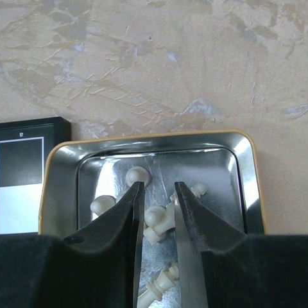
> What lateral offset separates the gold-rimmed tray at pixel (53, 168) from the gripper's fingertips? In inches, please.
left 2.3
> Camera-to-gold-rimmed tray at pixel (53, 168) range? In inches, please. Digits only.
6.1
